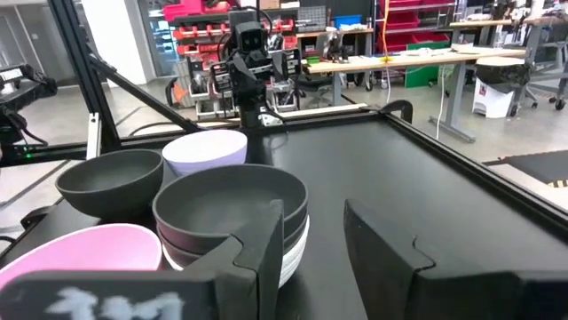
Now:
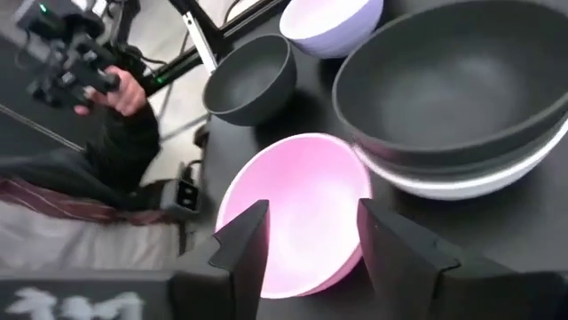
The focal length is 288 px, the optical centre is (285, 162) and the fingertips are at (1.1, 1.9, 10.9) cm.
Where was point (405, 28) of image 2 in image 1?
[235, 170]
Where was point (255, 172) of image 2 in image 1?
[61, 247]
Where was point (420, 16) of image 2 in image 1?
[247, 166]
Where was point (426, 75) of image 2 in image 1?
[234, 203]
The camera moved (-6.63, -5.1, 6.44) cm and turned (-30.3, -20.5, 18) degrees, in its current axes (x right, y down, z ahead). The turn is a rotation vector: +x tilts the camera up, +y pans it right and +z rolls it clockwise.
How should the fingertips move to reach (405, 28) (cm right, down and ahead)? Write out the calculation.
Match in image 1: (235, 170)
Lens distortion: small
With the camera's turn undone = (235, 170) rotated by (30.3, 20.5, -18) degrees = (319, 6)
Parallax in x = 319 - 405 = -86 px
Pixels from centre = 319 - 285 = 34 px
Depth = (focal length * move right - pixels from centre * move ahead) / parallax = (288 * (-6.63) - 34 * 6.44) / (-86) = (-1909.44 - 218.96) / (-86) = -2128.4 / (-86) = 24.7 cm
Right of the camera = (x - centre x) * depth / focal length = (405 - 285) * 24.7 / 288 = 10.3 cm
Down from the camera = (y - centre y) * depth / focal length = (28 - 162) * 24.7 / 288 = -11.5 cm
Offset = (right, down, depth) - fingertips = (10.3, -11.5, 24.7) - (1.1, 1.9, 10.9) = (9.2, -13.4, 13.8) cm
If I closed now, would that point be between the fingertips? no
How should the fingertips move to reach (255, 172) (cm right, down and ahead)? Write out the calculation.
Match in image 1: (61, 247)
Lens distortion: small
With the camera's turn undone = (61, 247) rotated by (30.3, 20.5, -18) degrees = (208, 129)
Parallax in x = 208 - 255 = -47 px
Pixels from centre = 208 - 285 = -77 px
Depth = (focal length * move right - pixels from centre * move ahead) / parallax = (288 * (-6.63) - (-77) * 6.44) / (-47) = (-1909.44 - (-495.88)) / (-47) = -1413.56 / (-47) = 30.1 cm
Right of the camera = (x - centre x) * depth / focal length = (255 - 285) * 30.1 / 288 = -3.1 cm
Down from the camera = (y - centre y) * depth / focal length = (172 - 162) * 30.1 / 288 = 1.0 cm
Offset = (right, down, depth) - fingertips = (-3.1, 1.0, 30.1) - (1.1, 1.9, 10.9) = (-4.2, -0.9, 19.2) cm
If I closed now, would that point be between the fingertips? no
